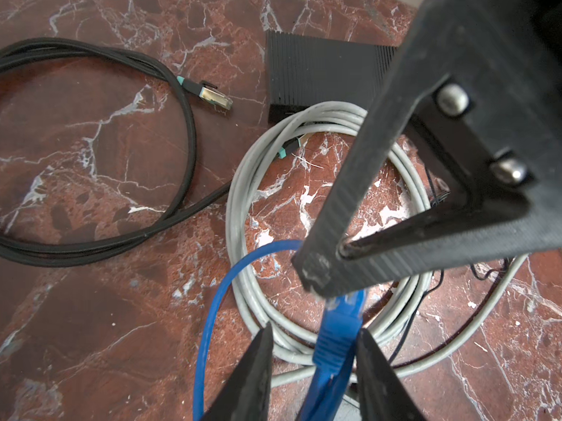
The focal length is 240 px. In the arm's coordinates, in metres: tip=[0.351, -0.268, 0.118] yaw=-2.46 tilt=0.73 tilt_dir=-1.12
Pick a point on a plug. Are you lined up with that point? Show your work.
Plug: pixel (334, 336)
Where the gripper would land if it went straight down: (311, 344)
Error right in the image: about 0.007 m
Error up in the image: about 0.005 m
Image right, in the arm's axes = (cos(yaw), sin(yaw)) = (cos(-2.46), sin(-2.46)) = (-0.777, -0.630)
Image up, in the arm's axes = (-sin(yaw), cos(yaw)) = (0.630, -0.777)
Move = error right * image right + error up * image up = 0.007 * (-0.777, -0.630) + 0.005 * (0.630, -0.777) = (-0.002, -0.008) m
Target = tip + move = (0.351, -0.268) + (-0.002, -0.008) = (0.349, -0.276) m
Length of the move = sqrt((-0.002)^2 + (-0.008)^2) = 0.008 m
Lined up (within 0.02 m)? 0.008 < 0.02, so yes
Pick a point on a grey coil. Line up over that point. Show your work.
Grey coil: pixel (240, 197)
Where the gripper would land if it went straight down: (311, 344)
Error right in the image: about -0.036 m
Error up in the image: about 0.074 m
Image right, in the arm's axes = (cos(yaw), sin(yaw)) = (cos(-2.46), sin(-2.46)) = (-0.777, -0.630)
Image up, in the arm's axes = (-sin(yaw), cos(yaw)) = (0.630, -0.777)
Move = error right * image right + error up * image up = -0.036 * (-0.777, -0.630) + 0.074 * (0.630, -0.777) = (0.075, -0.035) m
Target = tip + move = (0.351, -0.268) + (0.075, -0.035) = (0.426, -0.303) m
Length of the move = sqrt(0.075^2 + (-0.035)^2) = 0.083 m
Lined up before moving (within 0.02 m)? 0.083 >= 0.02, so no
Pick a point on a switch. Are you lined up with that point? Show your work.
Switch: pixel (325, 73)
Where the gripper would land if it went straight down: (311, 344)
Error right in the image: about 0.029 m
Error up in the image: about 0.182 m
Image right, in the arm's axes = (cos(yaw), sin(yaw)) = (cos(-2.46), sin(-2.46)) = (-0.777, -0.630)
Image up, in the arm's axes = (-sin(yaw), cos(yaw)) = (0.630, -0.777)
Move = error right * image right + error up * image up = 0.029 * (-0.777, -0.630) + 0.182 * (0.630, -0.777) = (0.092, -0.160) m
Target = tip + move = (0.351, -0.268) + (0.092, -0.160) = (0.443, -0.428) m
Length of the move = sqrt(0.092^2 + (-0.160)^2) = 0.185 m
Lined up (within 0.02 m)? 0.185 >= 0.02, so no
